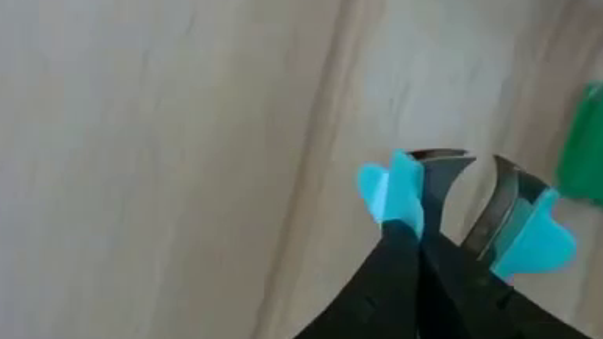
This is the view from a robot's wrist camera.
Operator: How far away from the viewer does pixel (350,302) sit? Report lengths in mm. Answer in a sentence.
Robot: The distance between the lens and pixel (350,302) is 71 millimeters.
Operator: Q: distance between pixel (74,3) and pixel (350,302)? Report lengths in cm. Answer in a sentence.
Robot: The distance separating pixel (74,3) and pixel (350,302) is roughly 14.4 centimeters.
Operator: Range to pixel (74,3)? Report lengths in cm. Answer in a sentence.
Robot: The distance between the lens and pixel (74,3) is 16.9 centimeters.
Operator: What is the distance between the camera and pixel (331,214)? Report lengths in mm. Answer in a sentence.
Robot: Pixel (331,214) has a depth from the camera of 166 millimeters.
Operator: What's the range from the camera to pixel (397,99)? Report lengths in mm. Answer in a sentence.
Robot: The range from the camera to pixel (397,99) is 166 millimeters.
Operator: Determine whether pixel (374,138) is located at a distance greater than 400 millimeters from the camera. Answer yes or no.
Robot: No.
